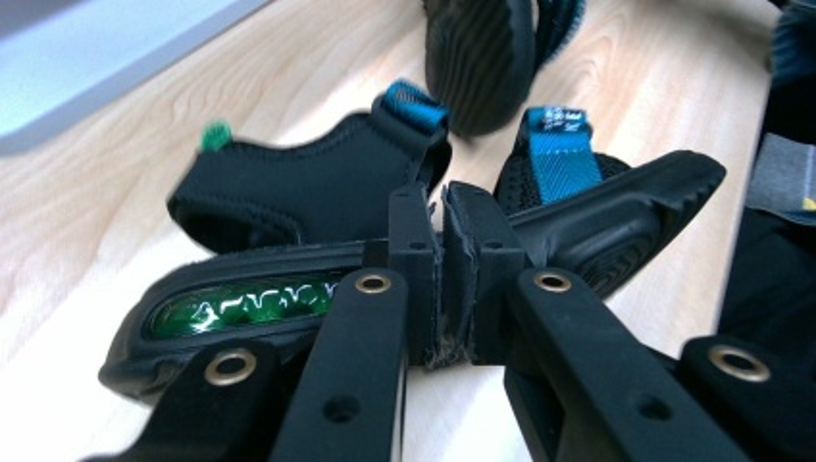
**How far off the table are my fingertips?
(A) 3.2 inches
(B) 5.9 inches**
(A)

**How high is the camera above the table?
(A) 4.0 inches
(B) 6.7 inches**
(B)

